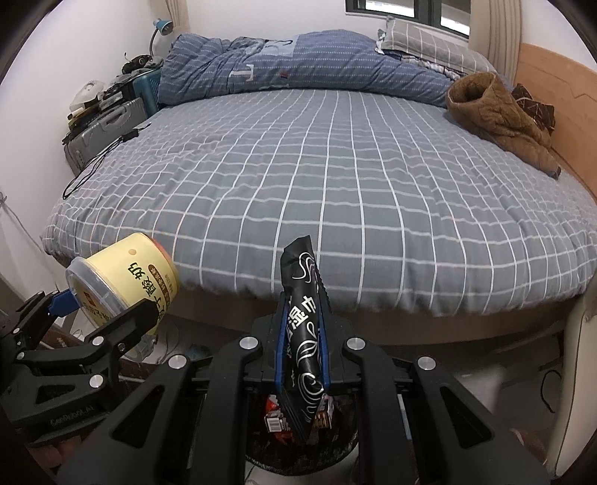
Can you tell how far the black snack wrapper located at [304, 324] is from the camera in inches?
3.4
Can you tell how far the spot at pixel [321, 131] is from the camera in inches?
18.8
Can you tell how far the spot at pixel [228, 355] is from the camera in inches?
2.7
